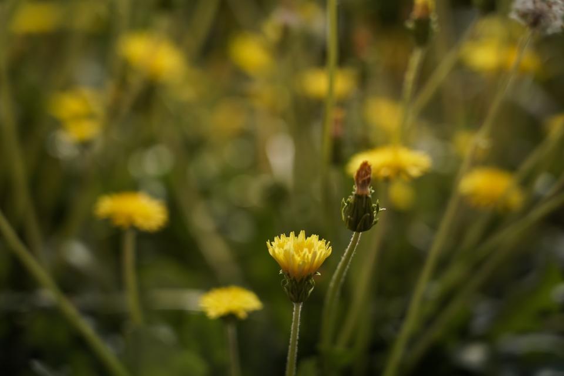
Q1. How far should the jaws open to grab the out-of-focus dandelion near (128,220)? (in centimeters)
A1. 3 cm.

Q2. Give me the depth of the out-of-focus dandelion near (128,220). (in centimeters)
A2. 49 cm.

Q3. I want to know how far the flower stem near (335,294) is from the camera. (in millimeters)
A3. 433 mm.

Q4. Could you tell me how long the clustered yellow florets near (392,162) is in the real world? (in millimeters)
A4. 39 mm.

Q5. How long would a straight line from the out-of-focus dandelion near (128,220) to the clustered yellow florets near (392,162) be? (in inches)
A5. 5 in.

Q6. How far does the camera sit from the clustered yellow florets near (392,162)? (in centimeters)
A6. 46 cm.

